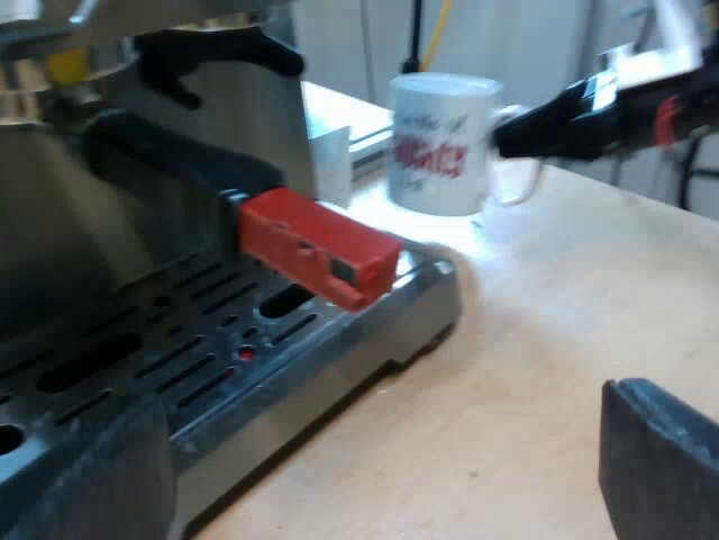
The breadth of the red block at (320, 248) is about 2.3 centimeters.
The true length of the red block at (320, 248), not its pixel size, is 4.9 centimeters.
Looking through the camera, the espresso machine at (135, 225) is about 39.7 centimeters away.
